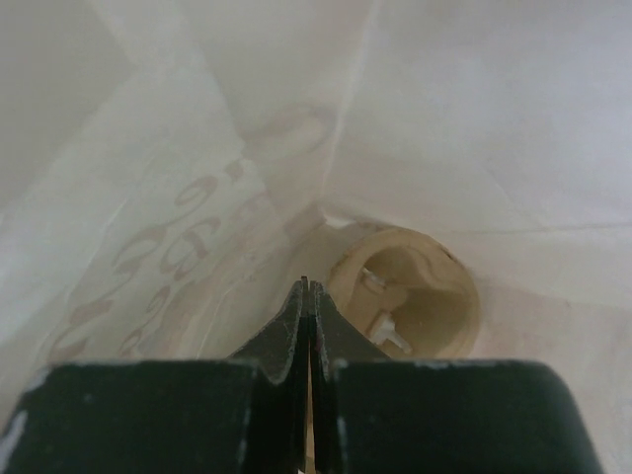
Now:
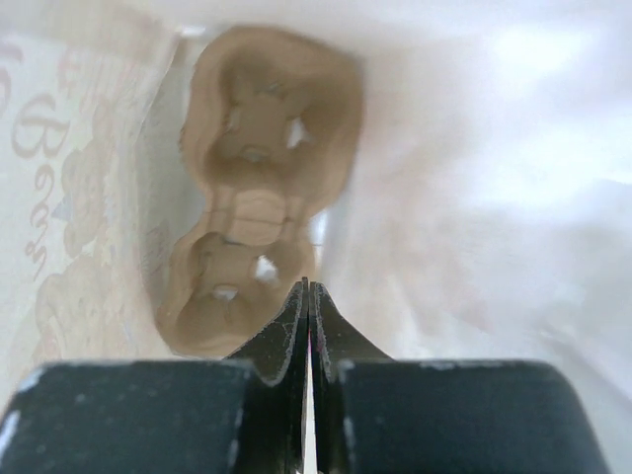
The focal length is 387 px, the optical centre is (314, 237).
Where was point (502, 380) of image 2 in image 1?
on the gripper
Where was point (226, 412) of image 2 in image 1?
on the gripper
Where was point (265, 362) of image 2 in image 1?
on the gripper
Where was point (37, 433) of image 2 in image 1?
on the gripper
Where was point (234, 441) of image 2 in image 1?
on the gripper
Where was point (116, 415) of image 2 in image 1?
on the gripper
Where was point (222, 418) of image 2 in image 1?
on the gripper
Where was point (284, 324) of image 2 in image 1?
on the gripper
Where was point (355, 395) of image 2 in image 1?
on the gripper
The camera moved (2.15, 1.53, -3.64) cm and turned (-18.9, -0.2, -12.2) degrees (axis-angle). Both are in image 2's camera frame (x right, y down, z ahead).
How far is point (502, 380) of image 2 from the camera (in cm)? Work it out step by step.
Same point in image 1: it moves with the camera, so can't triangulate
Estimated depth ≈ 3.2 cm
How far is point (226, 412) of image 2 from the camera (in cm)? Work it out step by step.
Same point in image 1: it moves with the camera, so can't triangulate
Estimated depth ≈ 3.1 cm
